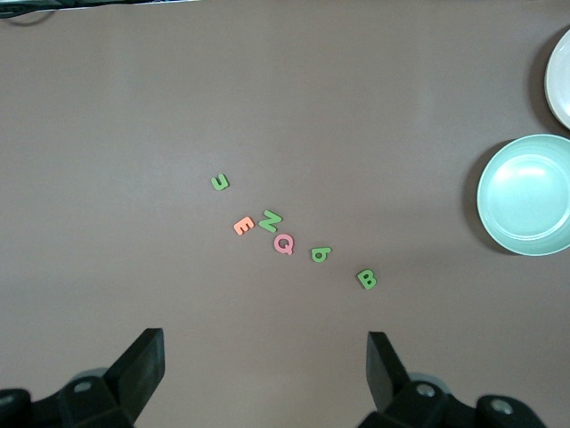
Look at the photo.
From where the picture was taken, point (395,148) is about 583 mm away.
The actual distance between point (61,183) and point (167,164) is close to 197 mm.
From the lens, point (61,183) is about 607 mm away.
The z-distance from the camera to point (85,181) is 605 mm.
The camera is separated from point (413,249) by 595 mm.
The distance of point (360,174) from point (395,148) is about 74 mm.
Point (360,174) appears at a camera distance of 588 mm.
